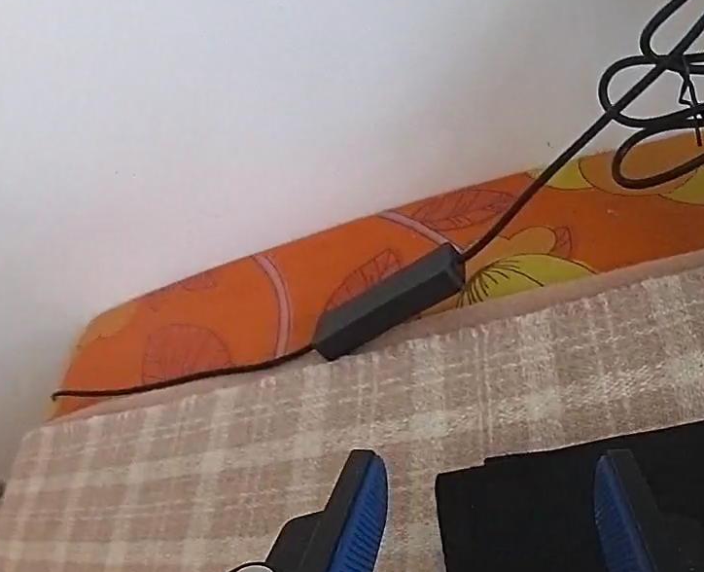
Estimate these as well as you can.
beige plaid blanket in frame: yep
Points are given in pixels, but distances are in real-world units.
spatial distance the spot at x=257, y=535 to the spot at x=379, y=9: 21 centimetres
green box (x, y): not in this picture
the spot at x=464, y=455 camera depth: 18 centimetres
